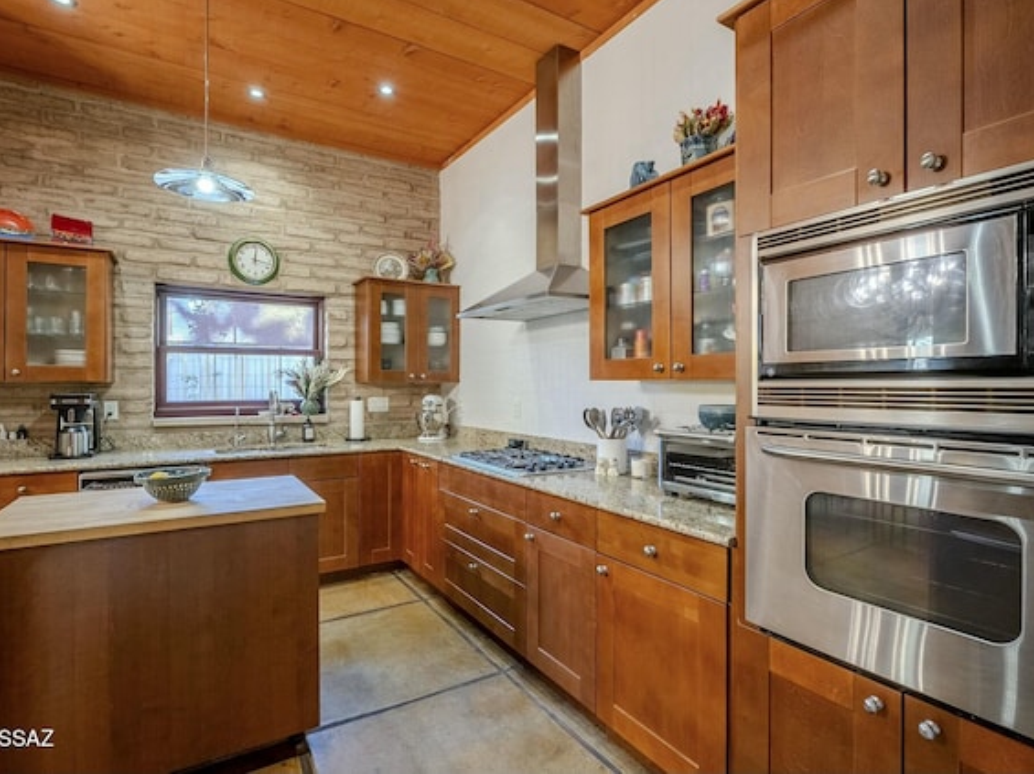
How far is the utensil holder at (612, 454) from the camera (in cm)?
255.3
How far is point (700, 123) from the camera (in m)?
2.15
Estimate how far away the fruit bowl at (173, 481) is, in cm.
194.9
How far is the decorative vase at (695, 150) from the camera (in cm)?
216.0
